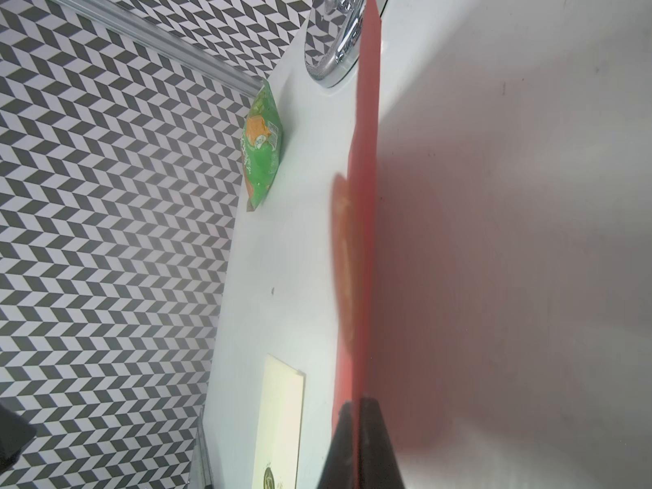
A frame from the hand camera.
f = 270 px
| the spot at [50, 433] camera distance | 540 mm |
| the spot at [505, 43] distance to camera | 125 mm |
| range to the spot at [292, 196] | 334 mm |
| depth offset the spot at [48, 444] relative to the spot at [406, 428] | 402 mm |
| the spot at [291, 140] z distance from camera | 363 mm |
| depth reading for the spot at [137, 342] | 600 mm |
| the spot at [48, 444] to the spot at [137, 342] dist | 209 mm |
